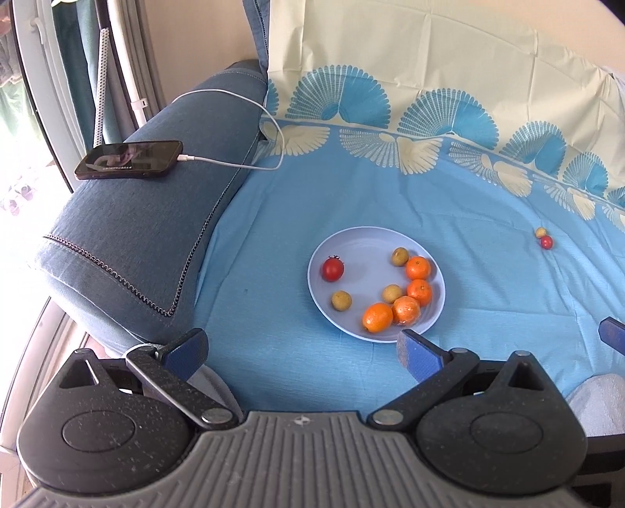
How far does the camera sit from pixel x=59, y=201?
752 mm.
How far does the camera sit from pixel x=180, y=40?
699 mm.
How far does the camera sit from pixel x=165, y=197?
330 mm.
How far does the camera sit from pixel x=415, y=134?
641 mm.
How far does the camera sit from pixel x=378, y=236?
441 mm.
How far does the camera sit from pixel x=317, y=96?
626 mm.
